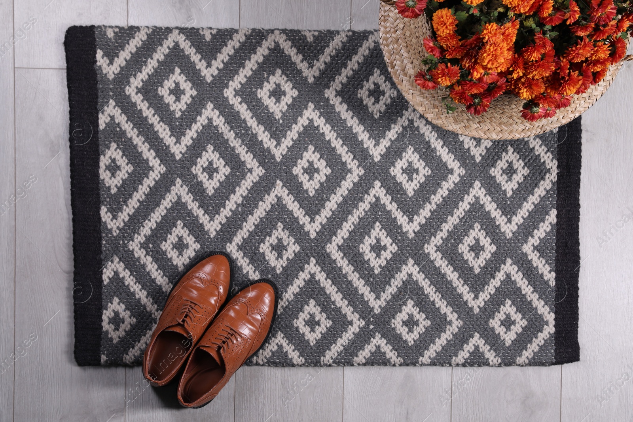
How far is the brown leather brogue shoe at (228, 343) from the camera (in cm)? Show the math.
Edges: (274, 284), (183, 405)
Physical span across the view ~ 34.9 cm
Apparent span = sqrt((274 - 183)**2 + (405 - 284)**2) = 151 px
Focal length ~ 390 px
Distance = focal length * physical span / apparent span = 390 * 34.9 / 151 = 90.1 cm
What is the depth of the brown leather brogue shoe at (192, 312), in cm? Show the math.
Edges: (224, 255), (144, 376)
Physical span across the view ~ 33.8 cm
Apparent span = sqrt((224 - 144)**2 + (376 - 255)**2) = 145 px
Distance = focal length * physical span / apparent span = 390 * 33.8 / 145 = 90.9 cm
